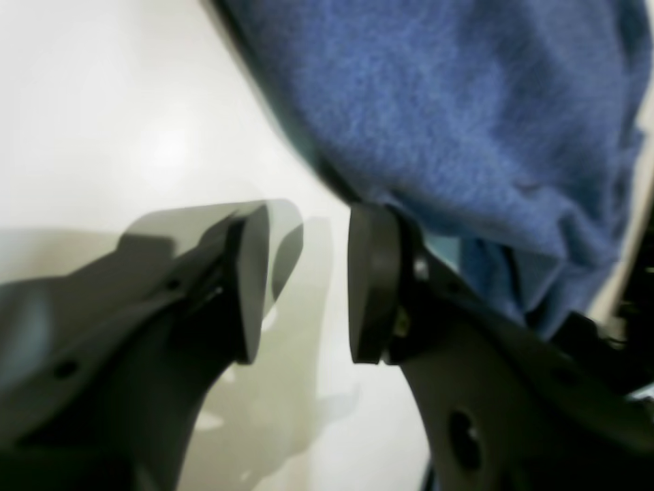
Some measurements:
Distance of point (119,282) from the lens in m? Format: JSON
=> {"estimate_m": 0.092}
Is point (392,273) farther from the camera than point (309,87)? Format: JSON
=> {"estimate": false}
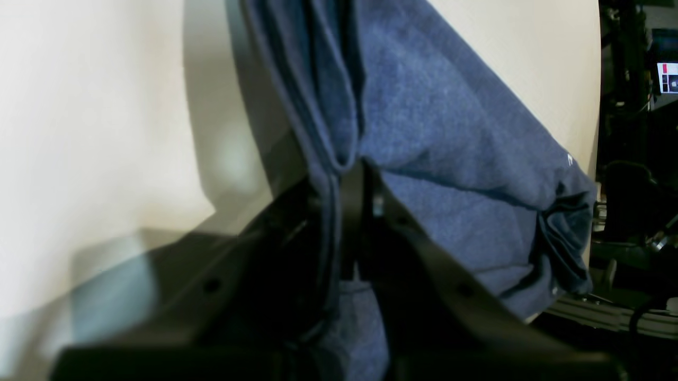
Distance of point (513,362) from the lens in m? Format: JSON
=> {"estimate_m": 0.041}
